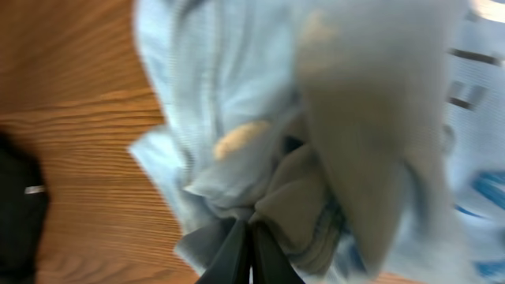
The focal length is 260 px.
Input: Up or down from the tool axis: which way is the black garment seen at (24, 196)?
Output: down
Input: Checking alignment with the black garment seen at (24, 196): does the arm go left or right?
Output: left
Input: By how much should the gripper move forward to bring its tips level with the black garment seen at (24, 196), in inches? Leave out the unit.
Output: 5
